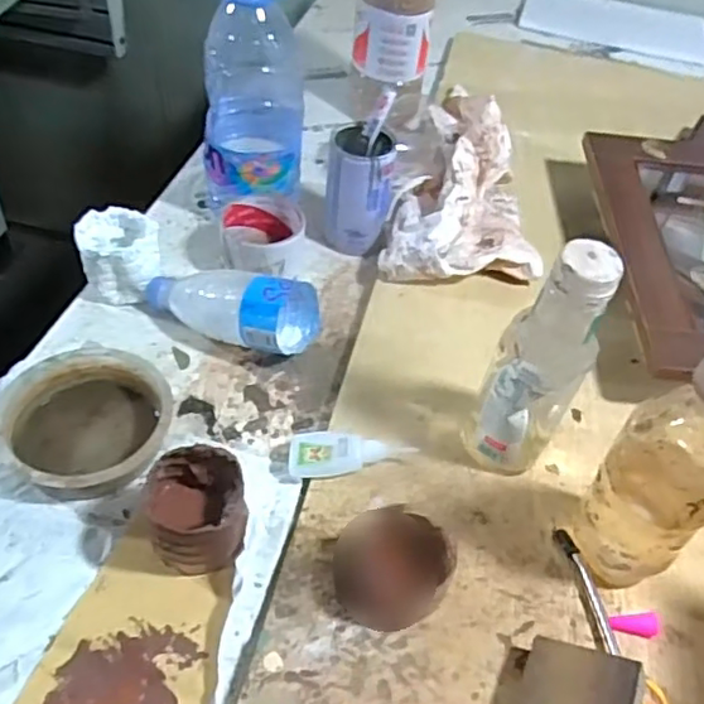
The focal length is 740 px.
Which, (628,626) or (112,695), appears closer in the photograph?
(112,695)

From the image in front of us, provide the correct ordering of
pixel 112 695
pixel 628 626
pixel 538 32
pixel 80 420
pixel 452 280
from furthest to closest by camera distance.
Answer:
pixel 538 32 > pixel 452 280 > pixel 80 420 > pixel 628 626 > pixel 112 695

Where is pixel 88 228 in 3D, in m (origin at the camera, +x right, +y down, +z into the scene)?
(-0.242, -0.113, 0.676)

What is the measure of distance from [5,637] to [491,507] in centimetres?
34.9

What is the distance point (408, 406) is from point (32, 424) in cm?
31.1

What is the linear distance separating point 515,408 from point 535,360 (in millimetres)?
41

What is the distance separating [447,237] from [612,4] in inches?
31.10

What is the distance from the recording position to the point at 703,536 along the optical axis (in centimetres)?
56.4

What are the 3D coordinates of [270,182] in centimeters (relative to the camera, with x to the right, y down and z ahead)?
(-8.2, -17.0, 73.8)

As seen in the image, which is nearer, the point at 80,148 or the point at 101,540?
the point at 101,540

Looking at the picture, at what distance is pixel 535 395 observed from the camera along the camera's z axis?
50.8cm

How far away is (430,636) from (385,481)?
120 millimetres

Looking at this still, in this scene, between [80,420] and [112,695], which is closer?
[112,695]

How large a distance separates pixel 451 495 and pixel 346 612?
123 millimetres

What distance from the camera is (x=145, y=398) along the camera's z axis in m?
0.61

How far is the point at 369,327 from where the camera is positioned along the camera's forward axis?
0.69 meters

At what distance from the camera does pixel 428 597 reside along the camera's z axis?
499 mm

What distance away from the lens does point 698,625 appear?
51.2cm

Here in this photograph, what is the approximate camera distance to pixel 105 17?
1.42m

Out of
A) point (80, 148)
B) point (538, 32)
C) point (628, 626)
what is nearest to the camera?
point (628, 626)

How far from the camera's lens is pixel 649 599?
0.52m

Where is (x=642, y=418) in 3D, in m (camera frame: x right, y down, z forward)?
(0.178, 0.041, 0.451)

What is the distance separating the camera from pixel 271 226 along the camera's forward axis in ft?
2.54
